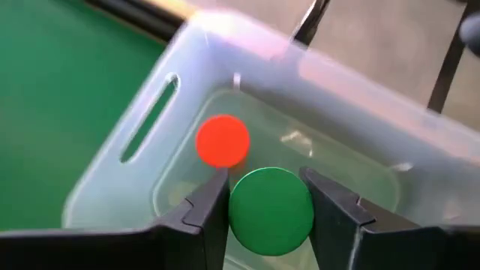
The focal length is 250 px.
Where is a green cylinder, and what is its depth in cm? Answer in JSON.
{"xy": [270, 208], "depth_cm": 8.6}
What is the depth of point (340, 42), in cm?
22.2
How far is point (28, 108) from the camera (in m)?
0.195
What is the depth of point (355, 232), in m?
0.061
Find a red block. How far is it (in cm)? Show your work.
Pixel: (223, 140)
Edges: (195, 141), (250, 141)
Size in the image = 250 − 195 = 55 px
Actual size ≈ 3.0 cm
Depth = focal length × actual size ÷ size in the image = 250 × 3.0 ÷ 55 = 13.6 cm
